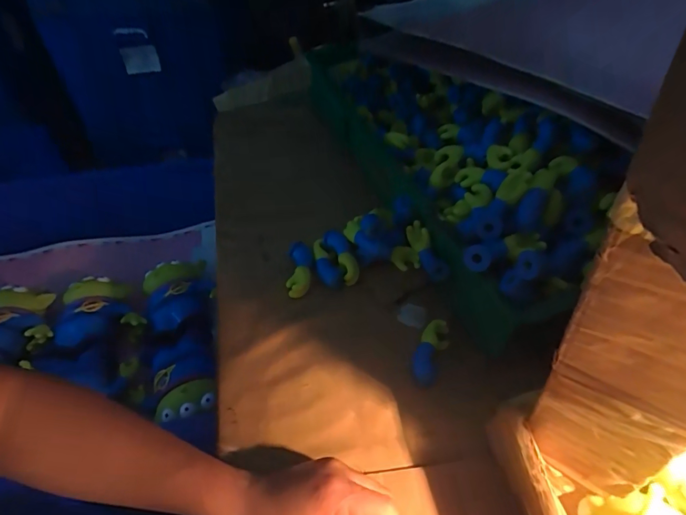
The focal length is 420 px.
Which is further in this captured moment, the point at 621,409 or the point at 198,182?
the point at 198,182

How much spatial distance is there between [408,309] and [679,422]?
26.2 centimetres

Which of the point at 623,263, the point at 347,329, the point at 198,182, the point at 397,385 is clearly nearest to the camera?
the point at 623,263

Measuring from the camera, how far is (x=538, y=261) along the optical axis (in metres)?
0.313

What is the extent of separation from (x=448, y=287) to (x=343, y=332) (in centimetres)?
11.6

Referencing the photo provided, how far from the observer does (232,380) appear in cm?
38.4

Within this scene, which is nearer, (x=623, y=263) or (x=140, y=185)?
(x=623, y=263)

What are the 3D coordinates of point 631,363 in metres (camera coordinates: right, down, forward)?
(0.125, 0.046, 0.183)

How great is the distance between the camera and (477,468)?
1.054 feet

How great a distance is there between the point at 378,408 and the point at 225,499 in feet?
0.458

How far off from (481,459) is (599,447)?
0.104 m

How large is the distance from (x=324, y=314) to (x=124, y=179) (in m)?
0.619

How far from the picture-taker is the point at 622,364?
0.609 feet

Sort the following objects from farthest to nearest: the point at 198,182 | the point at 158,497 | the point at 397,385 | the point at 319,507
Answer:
the point at 198,182
the point at 397,385
the point at 158,497
the point at 319,507

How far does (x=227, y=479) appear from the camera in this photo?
0.950 feet

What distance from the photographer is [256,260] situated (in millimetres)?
511

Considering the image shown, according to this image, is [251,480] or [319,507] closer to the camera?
[319,507]

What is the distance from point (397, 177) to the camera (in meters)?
0.534

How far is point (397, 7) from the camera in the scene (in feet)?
2.670

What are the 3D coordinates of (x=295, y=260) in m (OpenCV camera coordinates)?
(-0.055, 0.003, 0.486)

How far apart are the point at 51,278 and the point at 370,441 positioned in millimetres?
775

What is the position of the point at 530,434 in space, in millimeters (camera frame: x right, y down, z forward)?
(120, 113, 270)

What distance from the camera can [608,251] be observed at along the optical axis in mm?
152
